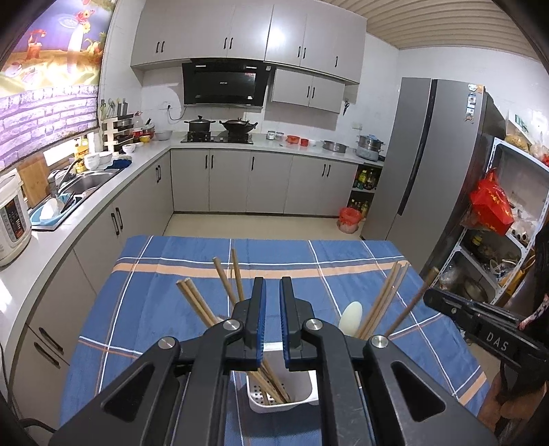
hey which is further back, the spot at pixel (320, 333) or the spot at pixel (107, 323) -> spot at pixel (107, 323)
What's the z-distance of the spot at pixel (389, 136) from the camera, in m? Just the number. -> 2.55
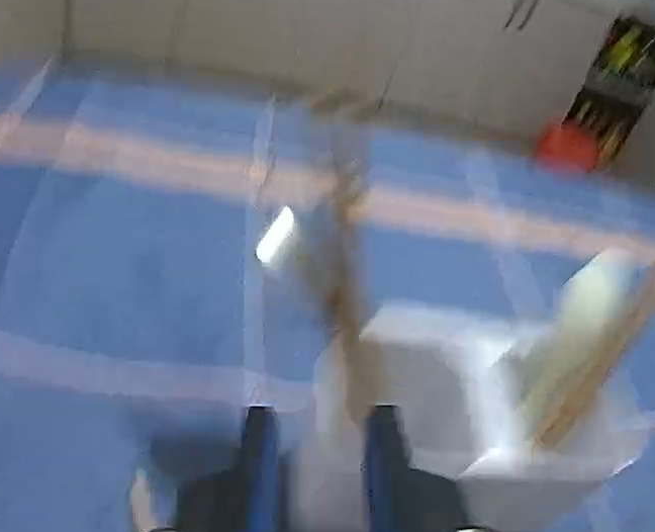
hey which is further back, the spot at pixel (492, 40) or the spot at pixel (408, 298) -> spot at pixel (492, 40)
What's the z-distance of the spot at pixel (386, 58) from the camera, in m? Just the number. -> 2.17
